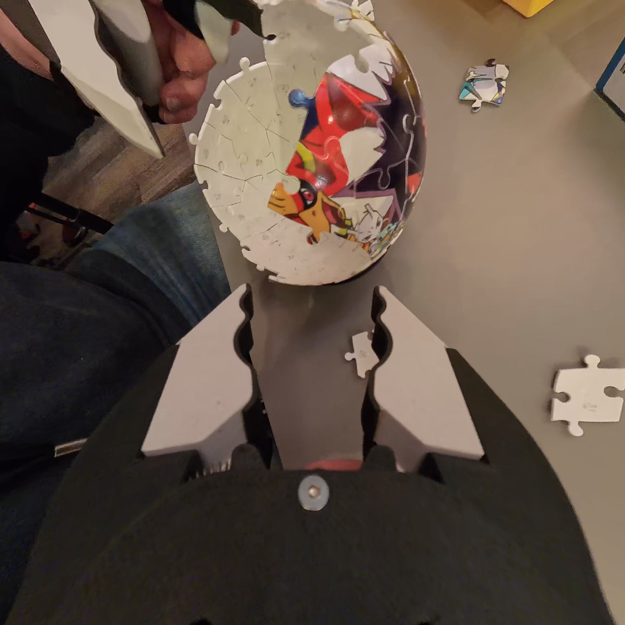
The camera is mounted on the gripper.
Prompt: Compute the depth of the point at [210, 153] in camera coordinates. Give it in cm.
Response: 14.4 cm

Prompt: Of the point at [5, 394] and the point at [63, 173], which one is farther from the camera?
Response: the point at [63, 173]

Prompt: What is the true 3D distance from the point at [506, 362] to the point at [5, 394], in cm?
Response: 29.1 cm

Prompt: Quick one: depth of the point at [615, 97], in cm?
Response: 15.2 cm

Prompt: Distance from the point at [41, 490] to the point at [303, 289], in cm?
Response: 19.9 cm

